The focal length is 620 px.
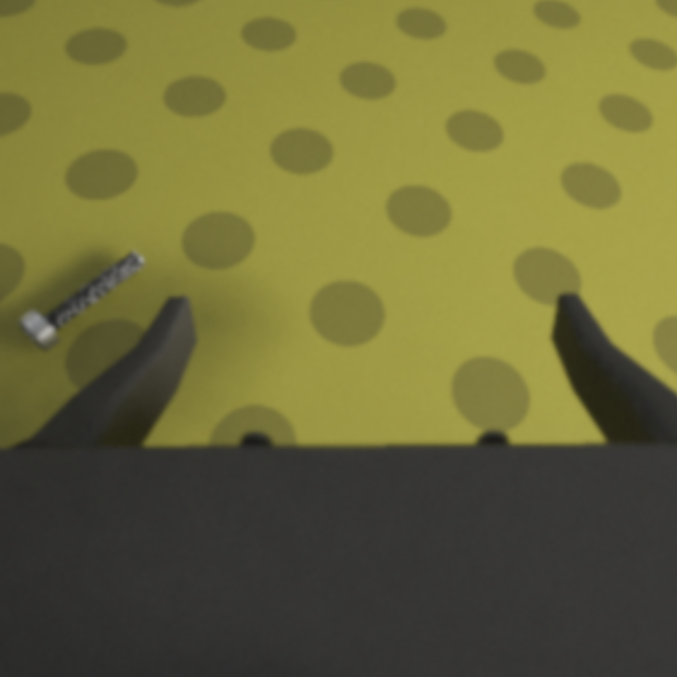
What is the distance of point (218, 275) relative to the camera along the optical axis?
195mm

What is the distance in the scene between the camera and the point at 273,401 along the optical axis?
0.178 meters

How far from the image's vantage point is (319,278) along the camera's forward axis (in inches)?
7.78

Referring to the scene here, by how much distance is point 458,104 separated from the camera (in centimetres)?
23.9

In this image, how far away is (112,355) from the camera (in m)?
0.181

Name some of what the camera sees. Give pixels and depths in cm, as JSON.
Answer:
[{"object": "bolt", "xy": [78, 302], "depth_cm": 18.0}]

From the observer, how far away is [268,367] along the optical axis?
183mm

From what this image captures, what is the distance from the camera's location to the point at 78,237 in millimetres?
198

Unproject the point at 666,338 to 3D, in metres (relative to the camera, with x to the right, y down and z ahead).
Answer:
(0.105, 0.000, 0.196)

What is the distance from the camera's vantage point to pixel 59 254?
19.5 cm

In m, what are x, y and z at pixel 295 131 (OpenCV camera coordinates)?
(-0.016, -0.078, 0.226)
